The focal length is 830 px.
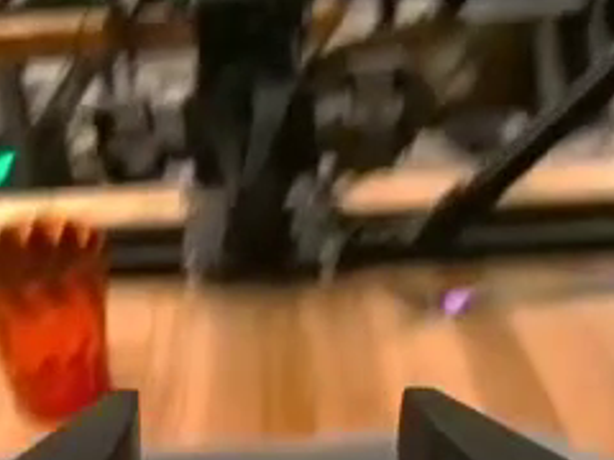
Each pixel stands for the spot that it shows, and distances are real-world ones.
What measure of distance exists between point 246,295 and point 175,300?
58 millimetres

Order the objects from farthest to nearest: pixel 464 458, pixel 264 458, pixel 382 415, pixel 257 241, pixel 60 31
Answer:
pixel 60 31 > pixel 257 241 > pixel 382 415 > pixel 264 458 > pixel 464 458

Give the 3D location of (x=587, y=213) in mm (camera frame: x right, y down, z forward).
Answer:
(234, -12, 738)

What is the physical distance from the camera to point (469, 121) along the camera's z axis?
202.3 centimetres

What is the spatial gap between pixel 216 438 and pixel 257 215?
0.217 m

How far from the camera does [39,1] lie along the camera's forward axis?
68.85 inches

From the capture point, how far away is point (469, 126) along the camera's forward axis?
6.669ft

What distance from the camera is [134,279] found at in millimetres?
690

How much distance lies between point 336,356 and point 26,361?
213 millimetres

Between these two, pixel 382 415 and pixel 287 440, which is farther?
pixel 382 415

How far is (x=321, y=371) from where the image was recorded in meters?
0.571

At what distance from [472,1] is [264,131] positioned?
1.517 m

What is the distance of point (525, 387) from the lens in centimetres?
55.2

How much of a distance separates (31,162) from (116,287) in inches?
51.86

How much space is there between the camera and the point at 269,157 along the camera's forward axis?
1.530ft

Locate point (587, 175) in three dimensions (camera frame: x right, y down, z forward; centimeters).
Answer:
(26.4, -5.1, 83.6)

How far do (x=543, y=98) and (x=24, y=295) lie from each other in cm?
167.6

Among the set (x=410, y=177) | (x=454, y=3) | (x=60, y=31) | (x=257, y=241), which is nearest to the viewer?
(x=257, y=241)

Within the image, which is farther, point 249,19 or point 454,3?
point 454,3

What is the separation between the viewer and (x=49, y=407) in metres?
0.522

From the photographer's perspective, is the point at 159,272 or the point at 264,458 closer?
the point at 264,458

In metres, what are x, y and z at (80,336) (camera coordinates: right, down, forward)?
(-0.146, 0.068, 0.517)

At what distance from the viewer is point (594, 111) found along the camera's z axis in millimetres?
651
